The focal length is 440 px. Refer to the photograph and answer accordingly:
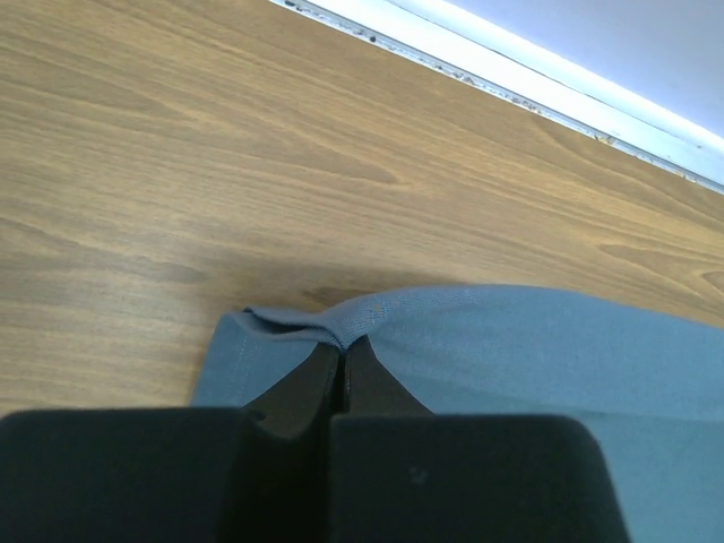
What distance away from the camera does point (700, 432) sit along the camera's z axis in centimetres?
31.3

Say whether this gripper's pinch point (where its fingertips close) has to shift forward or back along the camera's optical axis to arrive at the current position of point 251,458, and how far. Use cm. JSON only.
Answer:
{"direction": "back", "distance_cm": 11.1}

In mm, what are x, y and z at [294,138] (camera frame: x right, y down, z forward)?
(-37, -74, 233)

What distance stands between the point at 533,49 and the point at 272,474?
314mm

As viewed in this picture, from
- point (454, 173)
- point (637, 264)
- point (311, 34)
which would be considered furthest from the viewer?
point (637, 264)

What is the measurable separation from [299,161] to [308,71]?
0.162 ft

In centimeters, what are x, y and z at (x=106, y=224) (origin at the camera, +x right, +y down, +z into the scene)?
(-12.0, -2.5, 20.4)

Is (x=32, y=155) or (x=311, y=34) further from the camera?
(x=311, y=34)

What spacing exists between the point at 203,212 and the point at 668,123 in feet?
1.09

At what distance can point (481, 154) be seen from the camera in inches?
10.58

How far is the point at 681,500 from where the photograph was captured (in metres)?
0.31

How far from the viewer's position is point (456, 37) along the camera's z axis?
267 millimetres

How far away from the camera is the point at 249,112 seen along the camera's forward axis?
0.743 ft

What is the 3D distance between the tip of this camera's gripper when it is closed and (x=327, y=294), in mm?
88

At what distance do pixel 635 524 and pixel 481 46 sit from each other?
329 millimetres

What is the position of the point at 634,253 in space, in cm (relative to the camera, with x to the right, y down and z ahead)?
(18.6, -1.7, 30.5)

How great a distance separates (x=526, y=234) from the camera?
0.908ft

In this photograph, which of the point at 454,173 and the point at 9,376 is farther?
the point at 454,173

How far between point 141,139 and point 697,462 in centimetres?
40.9

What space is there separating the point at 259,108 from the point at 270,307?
0.10m

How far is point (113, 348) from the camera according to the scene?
0.20 meters

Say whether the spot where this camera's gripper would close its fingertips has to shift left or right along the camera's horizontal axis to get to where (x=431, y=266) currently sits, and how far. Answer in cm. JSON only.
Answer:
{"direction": "right", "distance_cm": 4.4}

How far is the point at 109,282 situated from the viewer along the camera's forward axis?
8.02 inches

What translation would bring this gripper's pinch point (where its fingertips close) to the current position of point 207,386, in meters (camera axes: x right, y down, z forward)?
(-0.070, 0.036, 0.062)

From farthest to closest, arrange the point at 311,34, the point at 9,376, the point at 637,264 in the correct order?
the point at 637,264, the point at 311,34, the point at 9,376

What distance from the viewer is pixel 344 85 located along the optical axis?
24.3 cm

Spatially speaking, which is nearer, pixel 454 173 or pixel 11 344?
pixel 11 344
